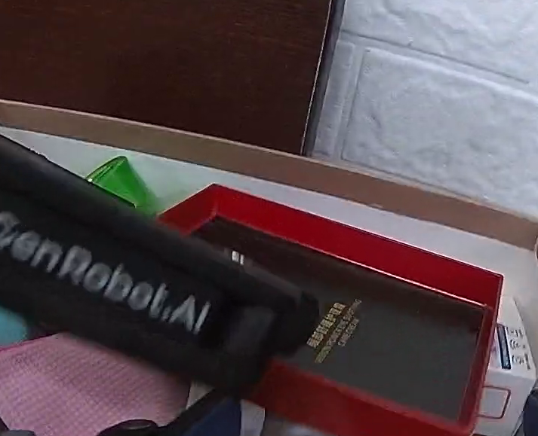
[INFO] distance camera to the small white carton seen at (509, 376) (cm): 15.6
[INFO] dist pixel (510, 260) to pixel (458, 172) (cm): 8.7
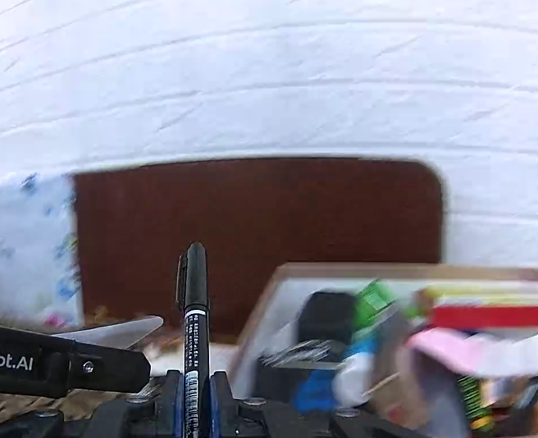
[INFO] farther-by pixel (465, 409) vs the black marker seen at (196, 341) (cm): 10.5
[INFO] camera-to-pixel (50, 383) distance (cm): 9.6
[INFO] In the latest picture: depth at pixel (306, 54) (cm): 49.2
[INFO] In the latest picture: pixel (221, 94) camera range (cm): 52.6
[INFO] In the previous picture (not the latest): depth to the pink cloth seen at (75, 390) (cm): 14.9
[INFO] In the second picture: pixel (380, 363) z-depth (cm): 25.5
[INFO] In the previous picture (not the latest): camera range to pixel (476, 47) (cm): 26.9
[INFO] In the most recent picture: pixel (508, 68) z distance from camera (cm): 43.0
